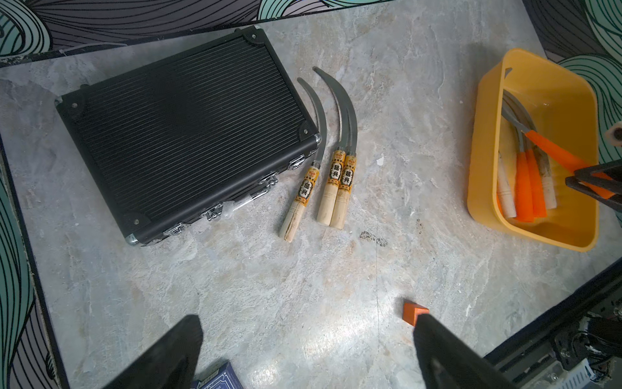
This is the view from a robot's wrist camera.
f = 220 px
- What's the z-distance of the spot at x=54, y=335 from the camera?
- 294 mm.
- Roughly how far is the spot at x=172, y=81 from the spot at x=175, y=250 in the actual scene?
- Best guess: 232 mm.
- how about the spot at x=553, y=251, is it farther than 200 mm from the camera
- yes
